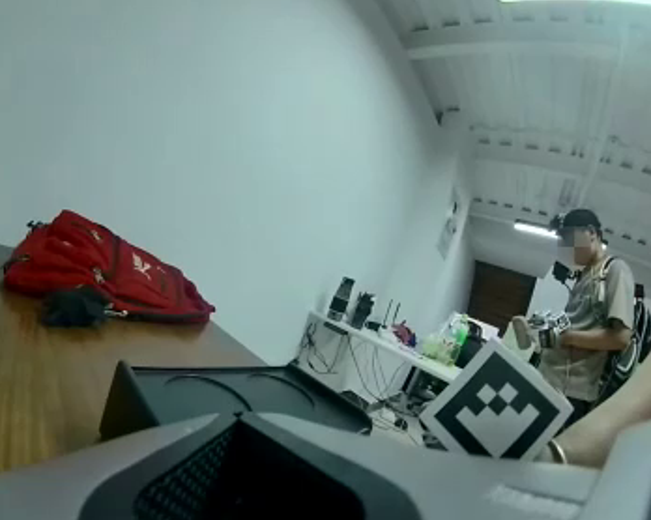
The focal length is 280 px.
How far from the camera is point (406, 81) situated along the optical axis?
6.709 feet

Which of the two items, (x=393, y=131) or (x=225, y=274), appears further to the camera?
(x=393, y=131)

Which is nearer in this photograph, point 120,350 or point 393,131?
point 120,350

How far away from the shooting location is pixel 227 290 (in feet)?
3.62

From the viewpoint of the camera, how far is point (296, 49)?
1122 millimetres

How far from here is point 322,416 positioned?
0.29 meters

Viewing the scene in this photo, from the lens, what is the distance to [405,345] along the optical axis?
66.95 inches

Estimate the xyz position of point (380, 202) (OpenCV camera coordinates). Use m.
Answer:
(0.380, -0.384, 1.998)

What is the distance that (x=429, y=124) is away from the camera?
2.52 m

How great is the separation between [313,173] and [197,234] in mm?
676

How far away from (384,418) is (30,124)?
2.96 metres

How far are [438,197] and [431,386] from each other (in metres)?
2.26

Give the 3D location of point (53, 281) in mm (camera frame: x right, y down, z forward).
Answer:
(-455, 30, 332)

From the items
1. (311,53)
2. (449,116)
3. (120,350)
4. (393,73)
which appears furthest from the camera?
(449,116)

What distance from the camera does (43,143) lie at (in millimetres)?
473

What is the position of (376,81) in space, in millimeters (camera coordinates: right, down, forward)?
(373, -1097, 1696)

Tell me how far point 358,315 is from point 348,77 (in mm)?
1294

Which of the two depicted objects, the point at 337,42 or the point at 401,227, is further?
the point at 401,227

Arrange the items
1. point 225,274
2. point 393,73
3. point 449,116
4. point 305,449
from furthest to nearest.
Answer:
point 449,116 → point 393,73 → point 225,274 → point 305,449

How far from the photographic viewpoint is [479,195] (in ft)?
14.11

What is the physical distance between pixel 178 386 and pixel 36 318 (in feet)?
0.97

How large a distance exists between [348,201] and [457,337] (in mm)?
943

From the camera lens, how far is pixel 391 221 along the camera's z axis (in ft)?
7.26
